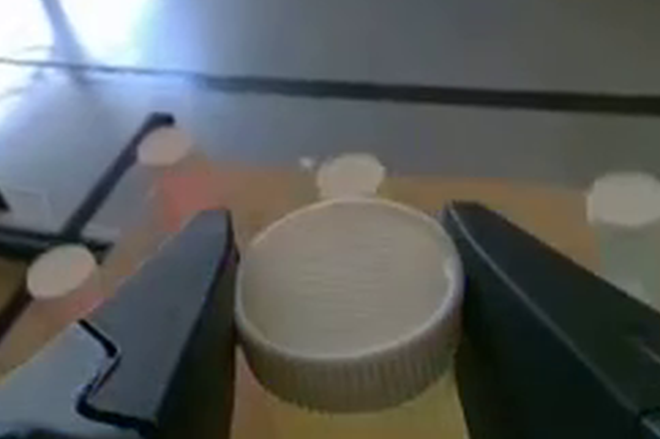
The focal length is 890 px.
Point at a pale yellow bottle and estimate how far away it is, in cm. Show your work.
Position in the image: (350, 271)
Edge pixels: (273, 402), (455, 385)
Size in pixels = √((455 - 273)² + (402 - 385)²) = 183 px
Actual size ≈ 2.0 cm
Depth = focal length × actual size / size in pixels = 890 × 2.0 / 183 = 9.7 cm
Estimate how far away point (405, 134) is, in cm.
204.9
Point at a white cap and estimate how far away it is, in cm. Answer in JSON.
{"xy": [631, 197], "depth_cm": 29.6}
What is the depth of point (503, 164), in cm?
188.0
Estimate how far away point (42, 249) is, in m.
0.67
